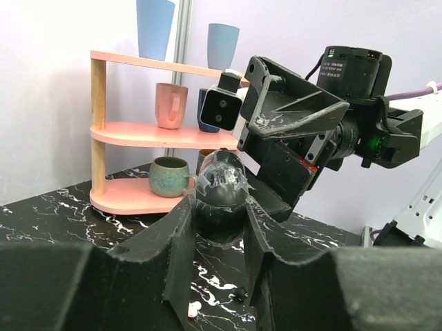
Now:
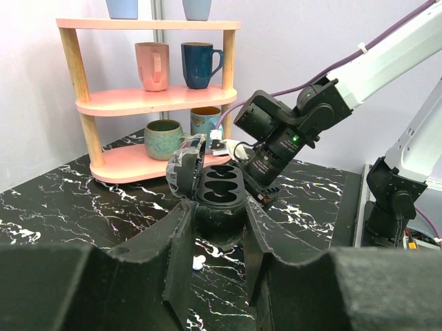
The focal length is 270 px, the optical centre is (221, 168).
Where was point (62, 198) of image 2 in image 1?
[55, 222]
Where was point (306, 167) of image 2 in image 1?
[307, 222]
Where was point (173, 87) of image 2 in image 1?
[185, 127]
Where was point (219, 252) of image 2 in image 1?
[216, 300]
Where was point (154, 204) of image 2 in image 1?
hidden
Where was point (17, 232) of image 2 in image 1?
hidden
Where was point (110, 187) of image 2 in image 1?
[107, 217]
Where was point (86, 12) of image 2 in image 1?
[116, 50]
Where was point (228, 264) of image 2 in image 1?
[225, 315]
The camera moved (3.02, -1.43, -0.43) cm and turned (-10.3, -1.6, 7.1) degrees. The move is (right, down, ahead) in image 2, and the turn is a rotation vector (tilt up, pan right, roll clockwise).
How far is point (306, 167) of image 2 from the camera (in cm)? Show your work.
In image 1: (307, 222)
Lens distortion: small
With the camera's turn undone = (307, 222) rotated by (10.3, 1.6, -7.1) degrees = (317, 162)
Parallax in x = 317 - 306 = 11 px
Pixels from centre = 317 - 221 = 96 px
Depth = (focal length * move right - pixels from centre * move ahead) / parallax = (270 * 3.02 - 96 * (-0.43)) / 11 = (815.4 - (-41.28)) / 11 = 856.68 / 11 = 77.9 cm
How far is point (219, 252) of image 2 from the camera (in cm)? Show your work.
In image 1: (216, 300)
Lens distortion: small
With the camera's turn undone = (216, 300) rotated by (10.3, 1.6, -7.1) degrees = (236, 244)
Parallax in x = 236 - 219 = 17 px
Pixels from centre = 236 - 221 = 15 px
Depth = (focal length * move right - pixels from centre * move ahead) / parallax = (270 * 3.02 - 15 * (-0.43)) / 17 = (815.4 - (-6.45)) / 17 = 821.85 / 17 = 48.3 cm
